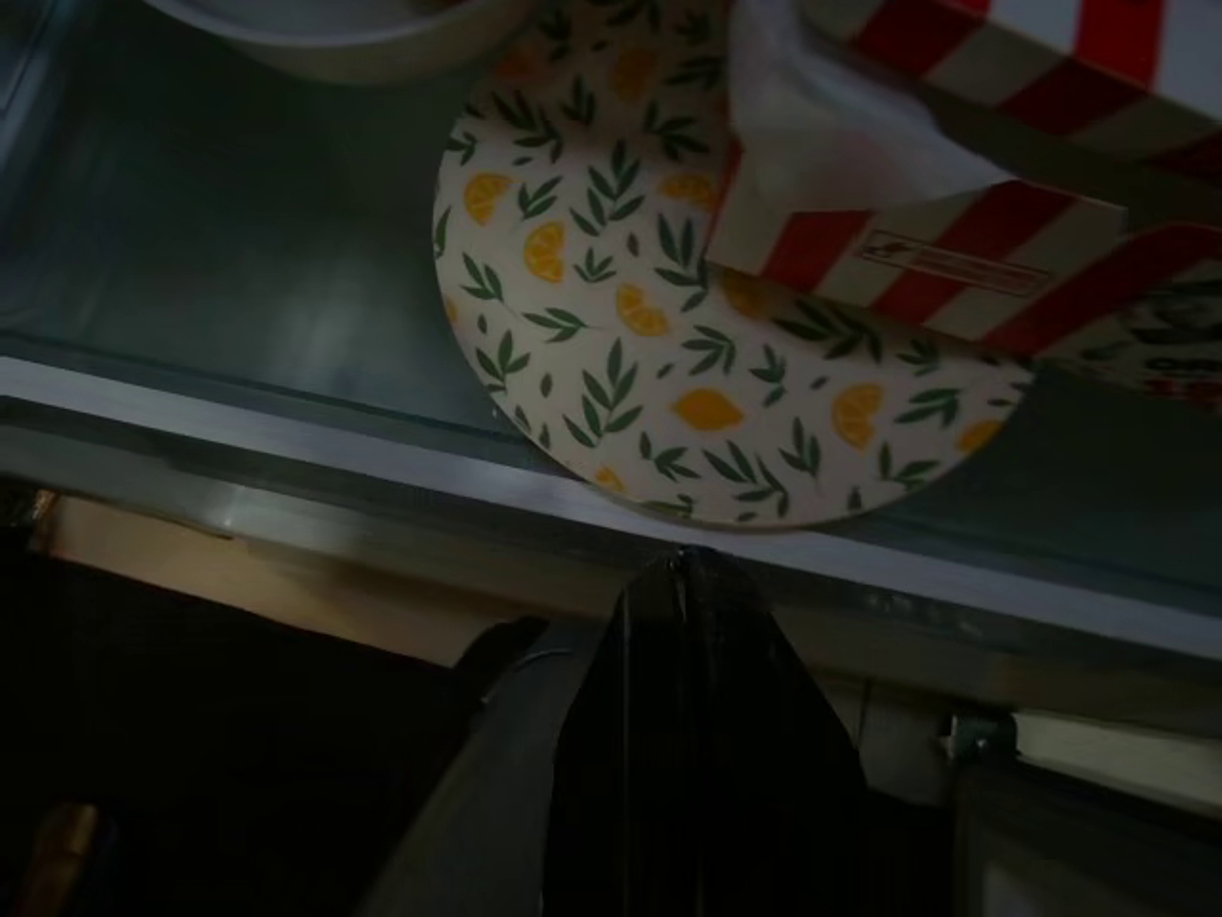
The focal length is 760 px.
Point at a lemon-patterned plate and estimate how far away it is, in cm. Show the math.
Position in the image: (711, 396)
Edges: (497, 68), (863, 508)
Apparent span = sqrt((863 - 497)^2 + (508 - 68)^2) = 572 px
Physical span ≈ 14.5 cm
Distance from the camera = focal length * physical span / apparent span = 760 * 14.5 / 572 = 19.3 cm
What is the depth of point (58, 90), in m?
0.210
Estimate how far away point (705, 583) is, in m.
0.091
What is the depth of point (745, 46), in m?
0.126
